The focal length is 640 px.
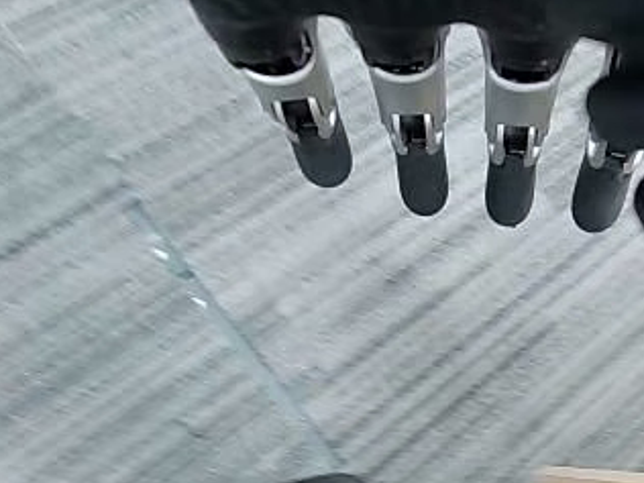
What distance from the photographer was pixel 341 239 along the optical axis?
25.87 inches

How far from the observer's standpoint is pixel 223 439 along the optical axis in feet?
1.909

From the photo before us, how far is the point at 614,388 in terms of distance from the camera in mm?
636

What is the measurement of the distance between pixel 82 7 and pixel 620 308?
601mm

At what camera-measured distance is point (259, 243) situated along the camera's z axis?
646 mm

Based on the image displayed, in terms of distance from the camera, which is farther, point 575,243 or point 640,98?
point 575,243

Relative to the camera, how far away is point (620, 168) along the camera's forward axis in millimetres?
151

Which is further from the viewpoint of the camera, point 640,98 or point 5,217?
point 5,217

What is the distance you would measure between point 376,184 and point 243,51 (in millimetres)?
565

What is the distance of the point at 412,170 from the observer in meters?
0.191

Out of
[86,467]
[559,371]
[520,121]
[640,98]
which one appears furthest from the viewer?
[559,371]

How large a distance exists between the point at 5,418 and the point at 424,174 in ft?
1.647

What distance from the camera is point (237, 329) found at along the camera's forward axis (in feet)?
2.021

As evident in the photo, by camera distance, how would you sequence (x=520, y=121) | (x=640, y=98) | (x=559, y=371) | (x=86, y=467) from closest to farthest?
1. (x=640, y=98)
2. (x=520, y=121)
3. (x=86, y=467)
4. (x=559, y=371)

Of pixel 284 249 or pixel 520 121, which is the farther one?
pixel 284 249

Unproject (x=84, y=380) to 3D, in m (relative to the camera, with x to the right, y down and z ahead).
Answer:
(-0.196, 0.120, 0.587)

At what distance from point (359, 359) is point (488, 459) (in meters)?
0.163

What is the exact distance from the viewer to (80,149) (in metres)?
0.655

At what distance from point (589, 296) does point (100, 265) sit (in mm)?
480

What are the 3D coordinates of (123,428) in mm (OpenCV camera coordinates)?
(-167, 161, 577)

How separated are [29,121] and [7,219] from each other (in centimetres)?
9.1

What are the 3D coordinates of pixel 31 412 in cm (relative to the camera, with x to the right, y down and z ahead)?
(-23.4, 14.4, 57.5)

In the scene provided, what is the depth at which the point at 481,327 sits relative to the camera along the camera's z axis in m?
0.643
